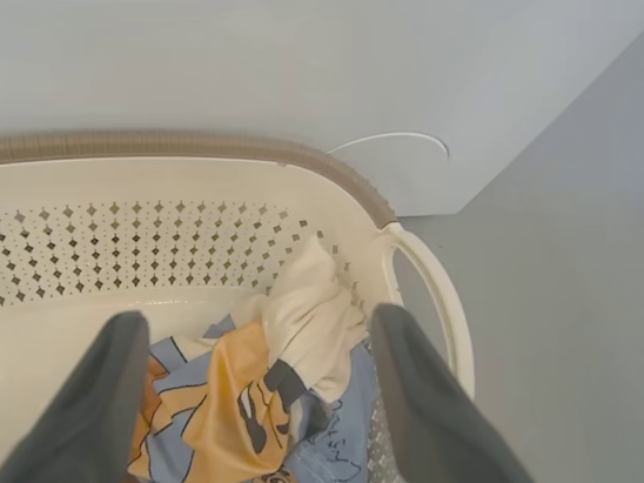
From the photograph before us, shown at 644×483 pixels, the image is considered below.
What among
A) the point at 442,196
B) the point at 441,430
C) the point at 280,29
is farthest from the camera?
the point at 442,196

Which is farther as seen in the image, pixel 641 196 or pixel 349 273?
pixel 641 196

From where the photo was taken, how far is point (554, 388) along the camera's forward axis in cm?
45.6

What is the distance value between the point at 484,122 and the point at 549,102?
39 millimetres

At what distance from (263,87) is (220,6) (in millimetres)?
58

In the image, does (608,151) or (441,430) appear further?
(608,151)

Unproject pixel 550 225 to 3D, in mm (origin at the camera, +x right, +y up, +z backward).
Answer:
(200, 15, -529)

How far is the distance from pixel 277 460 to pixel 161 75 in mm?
193

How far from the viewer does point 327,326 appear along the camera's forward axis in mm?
277

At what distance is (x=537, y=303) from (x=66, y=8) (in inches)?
16.15

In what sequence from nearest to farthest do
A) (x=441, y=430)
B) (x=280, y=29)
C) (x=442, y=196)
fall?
(x=441, y=430) → (x=280, y=29) → (x=442, y=196)

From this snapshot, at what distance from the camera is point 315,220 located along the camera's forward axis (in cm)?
33.1

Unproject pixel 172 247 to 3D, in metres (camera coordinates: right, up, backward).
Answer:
(-0.092, -0.004, -0.354)

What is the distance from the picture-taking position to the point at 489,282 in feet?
1.58

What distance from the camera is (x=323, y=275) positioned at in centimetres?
28.9

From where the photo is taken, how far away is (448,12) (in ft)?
0.86

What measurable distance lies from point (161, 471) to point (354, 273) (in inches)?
5.81

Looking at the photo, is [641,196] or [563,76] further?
[641,196]

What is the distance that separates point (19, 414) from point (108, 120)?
0.19 metres

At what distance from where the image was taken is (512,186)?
535mm

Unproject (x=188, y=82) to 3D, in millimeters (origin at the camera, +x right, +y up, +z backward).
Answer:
(-62, 74, -265)

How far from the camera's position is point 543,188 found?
545mm

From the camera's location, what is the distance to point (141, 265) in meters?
0.36
